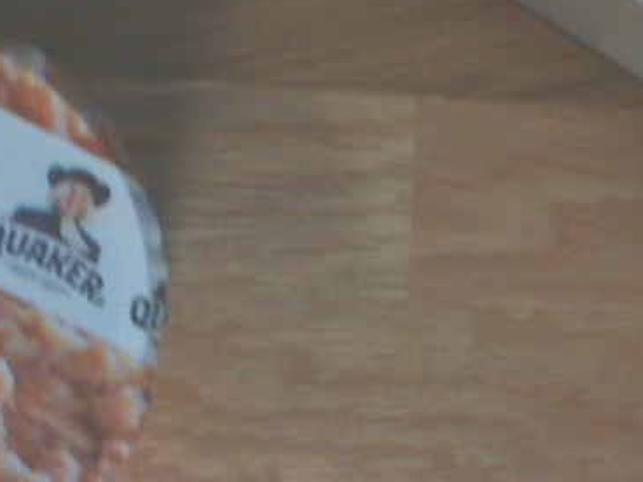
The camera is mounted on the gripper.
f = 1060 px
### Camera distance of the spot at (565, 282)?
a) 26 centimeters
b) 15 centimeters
a)

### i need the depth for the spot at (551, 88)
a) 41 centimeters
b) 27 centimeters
b)

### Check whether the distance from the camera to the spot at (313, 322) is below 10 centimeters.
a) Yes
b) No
b)

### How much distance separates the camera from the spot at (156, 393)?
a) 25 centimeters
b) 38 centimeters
a)

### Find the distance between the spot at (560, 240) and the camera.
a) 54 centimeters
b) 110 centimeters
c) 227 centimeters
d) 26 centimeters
d)

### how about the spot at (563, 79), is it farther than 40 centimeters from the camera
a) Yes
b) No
b)

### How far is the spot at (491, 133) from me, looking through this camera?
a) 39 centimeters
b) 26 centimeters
b)

